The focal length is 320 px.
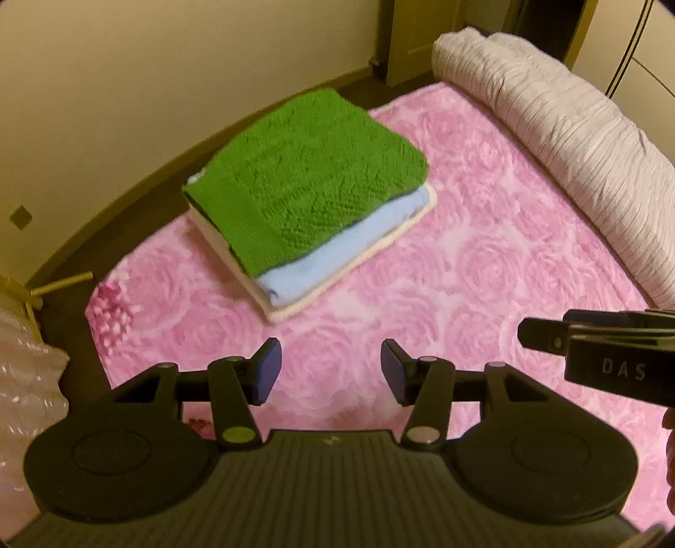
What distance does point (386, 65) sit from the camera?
1.515m

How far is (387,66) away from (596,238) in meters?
1.438

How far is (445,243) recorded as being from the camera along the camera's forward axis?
0.478 meters

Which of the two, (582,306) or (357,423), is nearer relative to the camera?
(357,423)

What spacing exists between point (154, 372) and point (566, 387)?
1.768 feet

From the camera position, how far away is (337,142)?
382 mm

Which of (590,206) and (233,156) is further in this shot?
(590,206)

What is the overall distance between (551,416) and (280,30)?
1476mm

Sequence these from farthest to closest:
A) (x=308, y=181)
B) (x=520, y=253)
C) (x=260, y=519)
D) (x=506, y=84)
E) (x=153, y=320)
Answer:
(x=506, y=84) > (x=520, y=253) > (x=153, y=320) > (x=308, y=181) > (x=260, y=519)

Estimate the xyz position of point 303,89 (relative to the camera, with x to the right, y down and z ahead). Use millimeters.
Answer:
(-144, -918, 1421)

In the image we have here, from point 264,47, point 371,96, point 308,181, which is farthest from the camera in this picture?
point 371,96

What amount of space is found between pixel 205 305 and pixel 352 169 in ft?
0.859

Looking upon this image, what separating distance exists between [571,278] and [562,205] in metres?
0.176

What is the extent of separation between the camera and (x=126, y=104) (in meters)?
0.855

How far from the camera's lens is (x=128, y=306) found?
0.394 meters

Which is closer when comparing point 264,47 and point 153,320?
point 153,320

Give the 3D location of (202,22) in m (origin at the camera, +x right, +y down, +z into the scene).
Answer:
(-0.468, -0.894, 0.803)

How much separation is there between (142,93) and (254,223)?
1.014 m

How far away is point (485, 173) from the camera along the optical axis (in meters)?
0.552

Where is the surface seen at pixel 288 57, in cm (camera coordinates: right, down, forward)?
(-19.7, -97.0, 119.9)

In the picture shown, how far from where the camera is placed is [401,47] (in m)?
1.373

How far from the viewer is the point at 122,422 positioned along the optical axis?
56 mm

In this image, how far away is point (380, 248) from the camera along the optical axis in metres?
0.439
